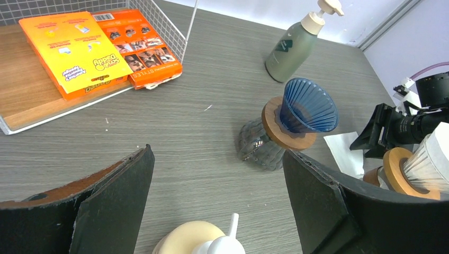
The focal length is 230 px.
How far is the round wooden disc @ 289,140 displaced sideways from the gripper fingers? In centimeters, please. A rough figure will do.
Right: 10 centimeters.
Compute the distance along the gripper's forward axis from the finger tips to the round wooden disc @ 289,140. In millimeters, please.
130 millimeters.
